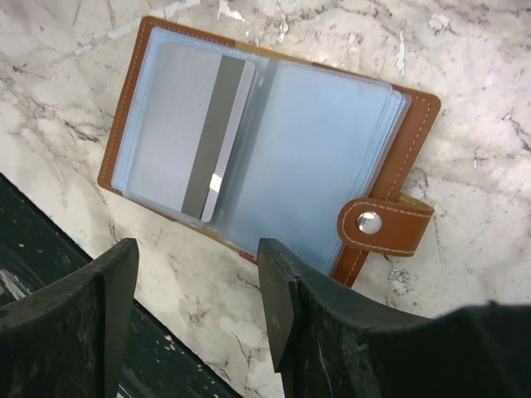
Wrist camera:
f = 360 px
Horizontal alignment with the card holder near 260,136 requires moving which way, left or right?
right

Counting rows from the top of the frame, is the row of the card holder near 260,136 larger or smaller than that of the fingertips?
smaller

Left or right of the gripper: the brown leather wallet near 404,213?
right

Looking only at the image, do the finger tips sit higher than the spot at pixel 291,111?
no

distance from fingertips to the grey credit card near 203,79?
roughly 9.0cm

